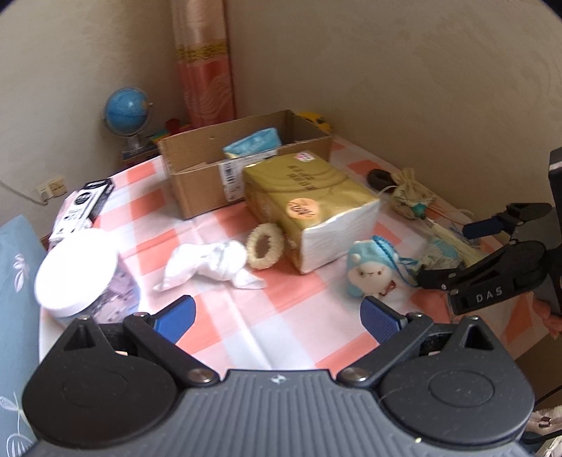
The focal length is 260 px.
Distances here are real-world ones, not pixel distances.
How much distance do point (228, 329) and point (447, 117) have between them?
38.9 centimetres

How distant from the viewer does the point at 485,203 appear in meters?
0.285

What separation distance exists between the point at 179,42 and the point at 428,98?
86.2cm

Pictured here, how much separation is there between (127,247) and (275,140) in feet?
0.857

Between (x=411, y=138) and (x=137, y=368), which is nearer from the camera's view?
(x=137, y=368)

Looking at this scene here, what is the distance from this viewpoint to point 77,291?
0.166 metres

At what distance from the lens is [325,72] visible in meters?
0.457

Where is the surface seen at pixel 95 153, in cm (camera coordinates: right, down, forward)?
(-88.4, -40.5, 100.1)

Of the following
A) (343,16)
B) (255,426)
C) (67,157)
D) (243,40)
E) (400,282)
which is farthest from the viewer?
(67,157)

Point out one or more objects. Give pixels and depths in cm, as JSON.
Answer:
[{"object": "blue plush toy", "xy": [369, 269], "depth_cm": 21.0}, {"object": "white-lidded jar", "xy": [77, 270], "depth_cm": 18.1}, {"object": "cream fluffy scrunchie", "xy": [263, 246], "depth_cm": 27.1}, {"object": "gold tissue pack", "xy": [309, 207], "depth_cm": 23.6}, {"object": "black-and-white carton", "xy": [84, 207], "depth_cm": 33.7}, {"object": "white crumpled sock", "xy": [210, 265], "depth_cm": 23.8}]

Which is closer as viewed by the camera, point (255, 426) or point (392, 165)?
point (255, 426)

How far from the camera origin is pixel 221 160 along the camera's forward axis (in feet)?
1.405

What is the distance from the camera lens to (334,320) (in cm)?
21.9

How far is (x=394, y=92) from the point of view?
349 mm

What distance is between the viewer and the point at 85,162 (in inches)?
39.05

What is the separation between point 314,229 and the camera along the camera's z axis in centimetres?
22.1

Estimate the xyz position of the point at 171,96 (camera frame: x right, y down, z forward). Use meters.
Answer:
(-0.514, -0.679, 1.070)

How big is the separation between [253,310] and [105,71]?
4.086ft
